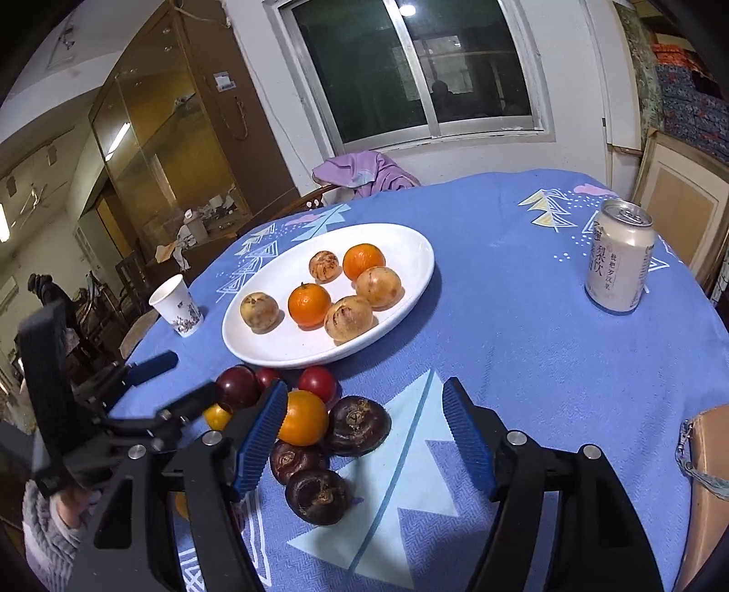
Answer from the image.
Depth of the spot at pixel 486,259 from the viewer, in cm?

About 30.3 cm

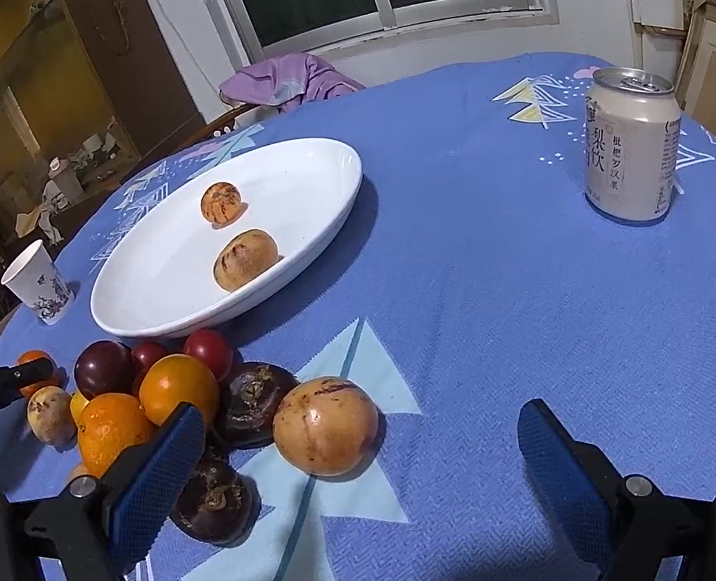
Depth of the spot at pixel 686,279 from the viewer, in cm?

About 16.3 cm

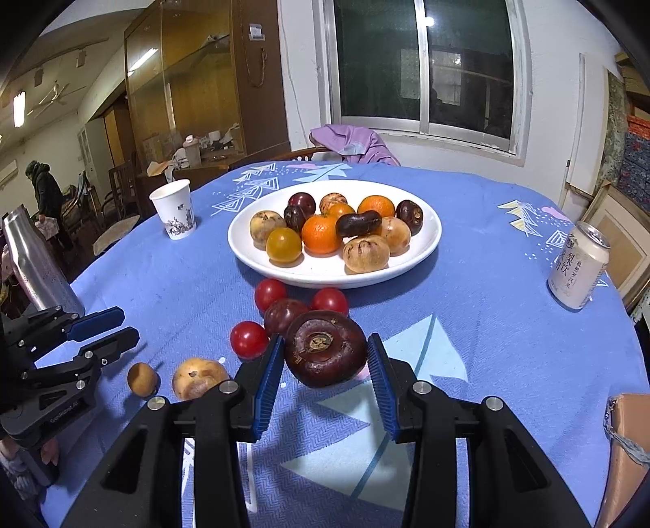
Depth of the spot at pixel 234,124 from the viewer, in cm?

About 121.1 cm

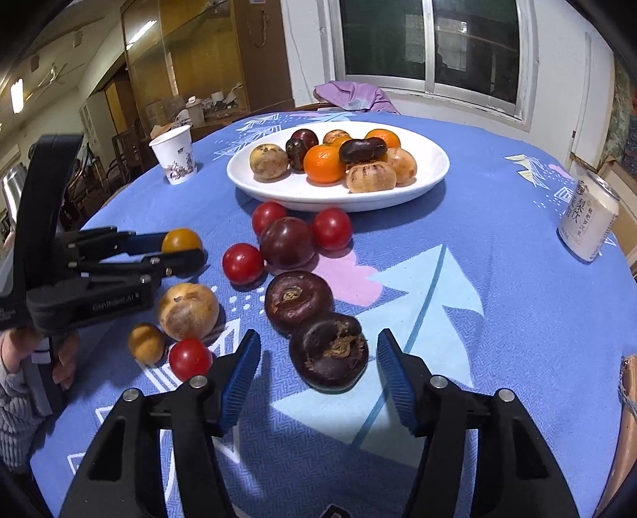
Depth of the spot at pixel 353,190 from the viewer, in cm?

About 20.2 cm

